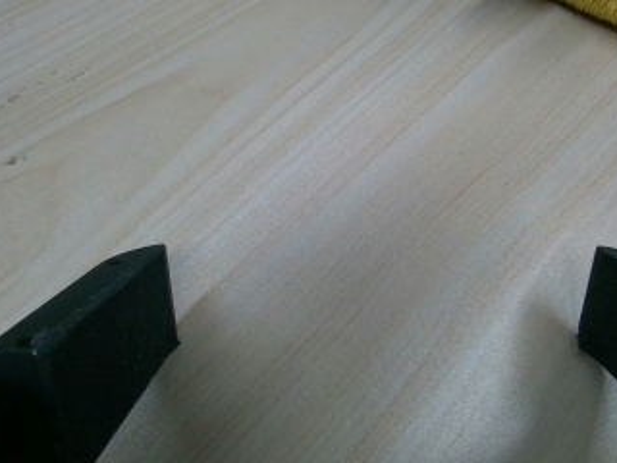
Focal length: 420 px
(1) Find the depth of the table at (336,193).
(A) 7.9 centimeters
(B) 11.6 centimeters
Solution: (B)
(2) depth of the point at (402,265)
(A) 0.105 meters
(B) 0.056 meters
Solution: (A)
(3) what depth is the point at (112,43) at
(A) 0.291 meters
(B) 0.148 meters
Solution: (B)
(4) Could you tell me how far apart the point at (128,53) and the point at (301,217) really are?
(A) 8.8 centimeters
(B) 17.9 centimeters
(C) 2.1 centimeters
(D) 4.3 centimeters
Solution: (A)
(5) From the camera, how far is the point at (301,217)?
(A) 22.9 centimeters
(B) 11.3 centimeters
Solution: (B)
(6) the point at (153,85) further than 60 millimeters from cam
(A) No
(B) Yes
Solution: (B)
